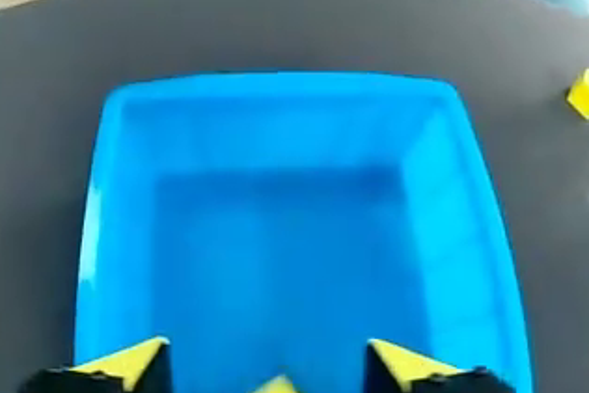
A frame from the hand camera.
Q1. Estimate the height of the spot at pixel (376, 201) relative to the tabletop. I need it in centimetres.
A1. 0.0 cm.

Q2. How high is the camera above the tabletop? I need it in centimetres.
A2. 20.2 cm.

